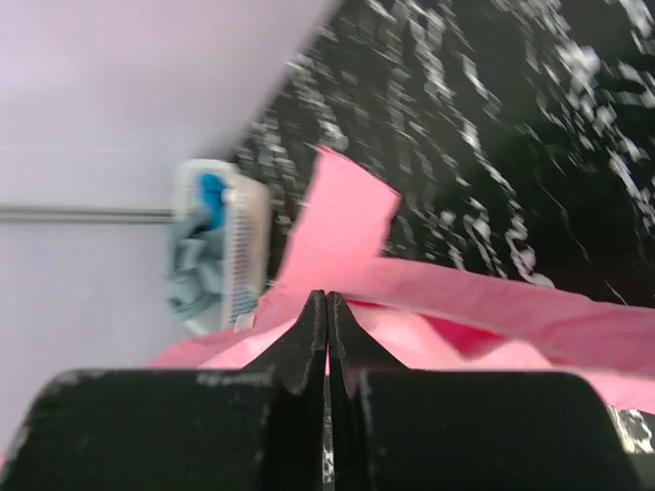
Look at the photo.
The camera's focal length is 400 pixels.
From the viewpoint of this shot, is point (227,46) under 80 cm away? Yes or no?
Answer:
yes
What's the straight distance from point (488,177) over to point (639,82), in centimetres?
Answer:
15.6 cm
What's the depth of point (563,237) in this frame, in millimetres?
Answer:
400 mm
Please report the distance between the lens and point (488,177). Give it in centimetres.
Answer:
45.8 cm
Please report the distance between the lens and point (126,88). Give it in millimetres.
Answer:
659 mm
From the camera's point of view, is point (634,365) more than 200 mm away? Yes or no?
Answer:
yes
